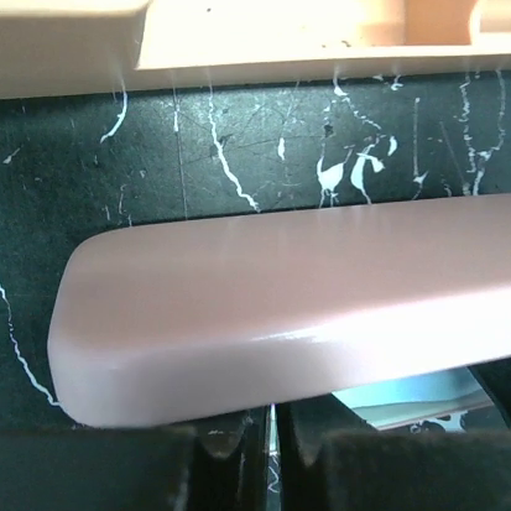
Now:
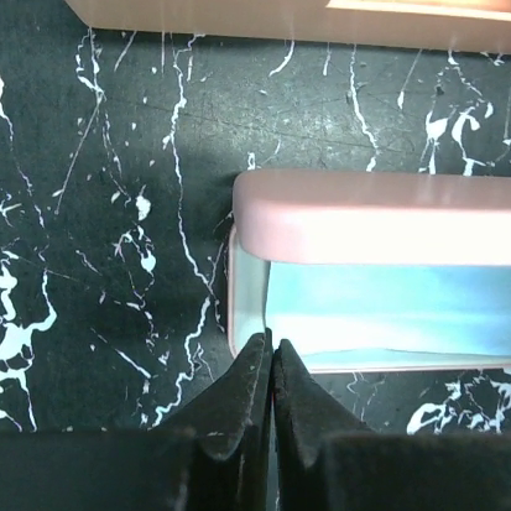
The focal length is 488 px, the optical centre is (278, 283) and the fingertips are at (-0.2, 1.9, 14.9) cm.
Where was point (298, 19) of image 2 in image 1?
[126, 68]
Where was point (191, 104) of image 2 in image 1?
out of view
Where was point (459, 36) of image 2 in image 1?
[344, 65]
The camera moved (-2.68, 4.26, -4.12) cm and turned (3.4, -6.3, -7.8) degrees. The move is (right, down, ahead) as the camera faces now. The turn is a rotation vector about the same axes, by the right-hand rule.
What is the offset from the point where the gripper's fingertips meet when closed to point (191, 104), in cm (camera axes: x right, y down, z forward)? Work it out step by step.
In image 1: out of view, so can't triangulate
Depth by eye ≈ 18.5 cm
Right of the camera = (x - centre x) × depth / focal length = (191 - 278) × 18.5 / 488 = -3.3 cm
Down from the camera = (y - centre y) × depth / focal length = (104 - 283) × 18.5 / 488 = -6.8 cm
From the fingertips = (right, down, depth) - fingertips = (-3.3, -6.8, 18.5) - (-0.2, 1.9, 14.9) = (-3.1, -8.7, 3.6) cm
Is that point where the fingertips would close? no
